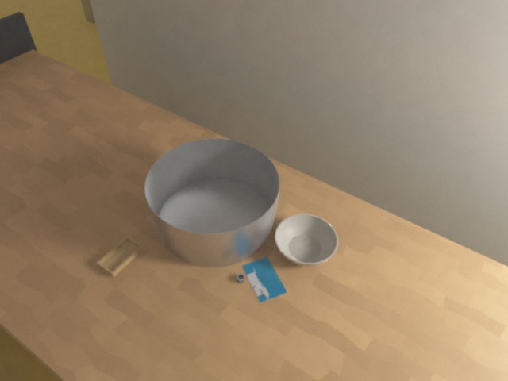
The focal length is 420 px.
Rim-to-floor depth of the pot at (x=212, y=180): 4.4 inches
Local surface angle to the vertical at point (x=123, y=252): 89°
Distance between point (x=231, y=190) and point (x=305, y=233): 7.9 inches
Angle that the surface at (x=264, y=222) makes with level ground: 88°
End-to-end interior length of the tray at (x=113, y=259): 2.8 inches
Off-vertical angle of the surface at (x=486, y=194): 0°
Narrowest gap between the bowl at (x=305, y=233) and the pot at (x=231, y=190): 0.4 inches
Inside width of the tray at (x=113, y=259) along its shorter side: 1.4 inches
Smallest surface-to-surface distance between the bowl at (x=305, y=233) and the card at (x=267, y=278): 1.2 inches
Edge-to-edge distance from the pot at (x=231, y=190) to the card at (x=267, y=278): 0.4 inches
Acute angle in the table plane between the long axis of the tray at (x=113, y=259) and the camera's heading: 33°
